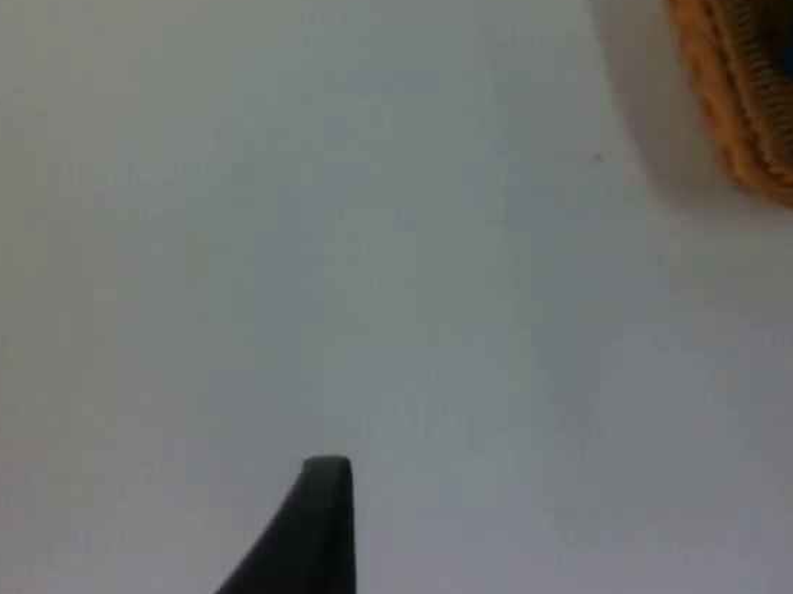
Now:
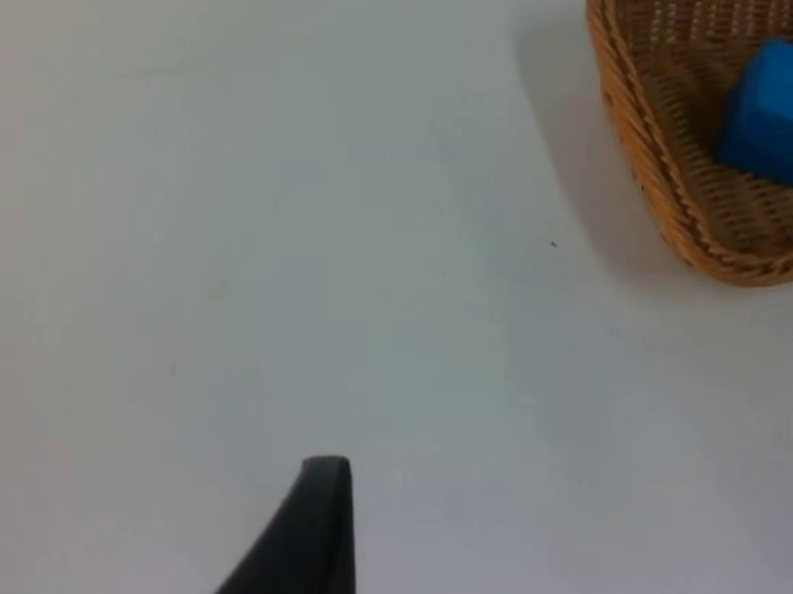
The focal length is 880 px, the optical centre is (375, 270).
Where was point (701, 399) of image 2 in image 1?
[742, 326]
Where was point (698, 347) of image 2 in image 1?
[744, 272]
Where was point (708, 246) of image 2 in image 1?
[769, 165]
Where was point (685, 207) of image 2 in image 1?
[749, 121]
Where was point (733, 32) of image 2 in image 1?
out of view
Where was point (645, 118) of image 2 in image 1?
[714, 19]
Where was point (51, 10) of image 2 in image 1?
out of view
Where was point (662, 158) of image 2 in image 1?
[729, 66]
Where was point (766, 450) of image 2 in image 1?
out of view
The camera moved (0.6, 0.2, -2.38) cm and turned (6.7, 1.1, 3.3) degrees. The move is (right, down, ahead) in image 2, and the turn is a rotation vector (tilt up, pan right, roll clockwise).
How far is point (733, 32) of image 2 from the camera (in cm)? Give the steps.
Match in image 1: out of view, so can't triangulate
Depth: about 53.4 cm
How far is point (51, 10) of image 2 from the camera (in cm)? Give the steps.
Match in image 1: out of view, so can't triangulate
Depth: about 53.3 cm
